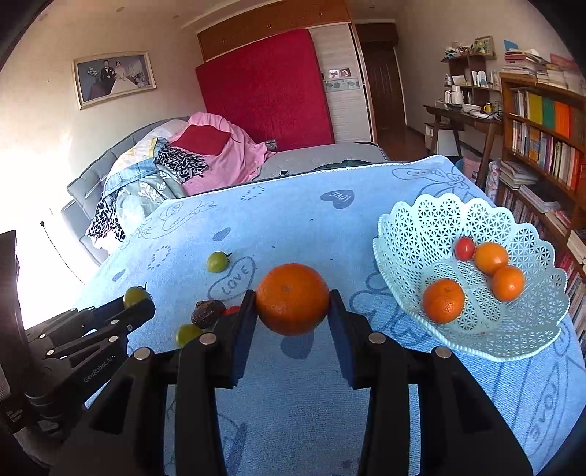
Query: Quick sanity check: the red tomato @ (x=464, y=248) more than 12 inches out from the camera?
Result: No
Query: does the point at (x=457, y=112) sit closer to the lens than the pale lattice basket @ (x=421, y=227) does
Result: No
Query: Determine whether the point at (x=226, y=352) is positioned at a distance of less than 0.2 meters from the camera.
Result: Yes
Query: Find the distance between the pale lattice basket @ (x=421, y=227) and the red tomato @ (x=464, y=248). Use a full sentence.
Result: Taking depth into account, the pale lattice basket @ (x=421, y=227) and the red tomato @ (x=464, y=248) are 59 millimeters apart.
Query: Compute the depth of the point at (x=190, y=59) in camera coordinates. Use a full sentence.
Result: The distance between the lens and the point at (x=190, y=59) is 2351 millimeters.
